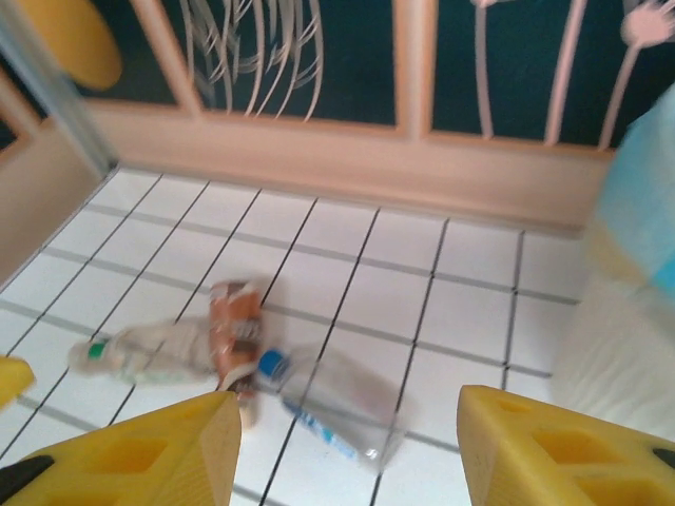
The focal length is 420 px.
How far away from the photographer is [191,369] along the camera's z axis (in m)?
0.48

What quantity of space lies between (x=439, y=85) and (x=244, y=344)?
369 mm

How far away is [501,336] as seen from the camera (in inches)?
18.41

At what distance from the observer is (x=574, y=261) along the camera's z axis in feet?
1.70

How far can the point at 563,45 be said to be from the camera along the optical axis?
410 mm

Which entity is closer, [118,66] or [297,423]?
[297,423]

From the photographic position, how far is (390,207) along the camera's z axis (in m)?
0.62

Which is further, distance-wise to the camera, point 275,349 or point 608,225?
point 275,349

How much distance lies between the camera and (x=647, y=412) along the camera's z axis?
25.5 centimetres

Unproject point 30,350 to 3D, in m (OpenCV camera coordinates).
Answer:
(-0.401, 0.122, 0.539)

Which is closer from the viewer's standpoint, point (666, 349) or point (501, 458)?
point (501, 458)

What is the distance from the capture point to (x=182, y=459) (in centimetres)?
6.4

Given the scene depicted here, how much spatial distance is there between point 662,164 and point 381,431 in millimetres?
330

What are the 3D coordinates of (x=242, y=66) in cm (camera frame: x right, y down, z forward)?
(-12.8, -25.7, 55.8)

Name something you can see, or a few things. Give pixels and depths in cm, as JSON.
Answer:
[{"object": "green-capped bottle", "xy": [138, 353], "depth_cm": 47.6}]

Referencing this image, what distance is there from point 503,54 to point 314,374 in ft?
1.31

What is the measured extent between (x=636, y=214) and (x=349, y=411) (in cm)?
32.3

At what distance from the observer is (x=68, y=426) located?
1.530 ft
